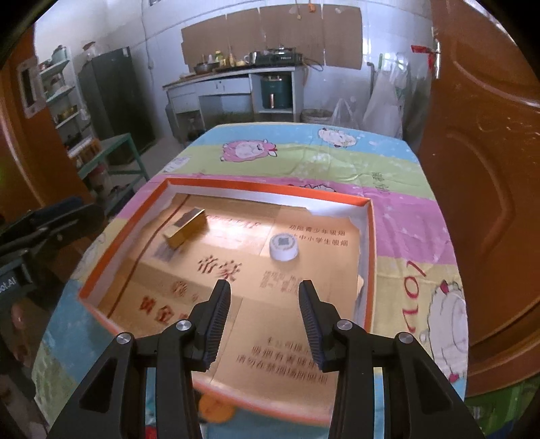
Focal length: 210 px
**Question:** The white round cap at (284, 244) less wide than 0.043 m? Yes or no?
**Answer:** yes

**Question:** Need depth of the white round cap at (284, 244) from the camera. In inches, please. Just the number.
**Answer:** 8.2

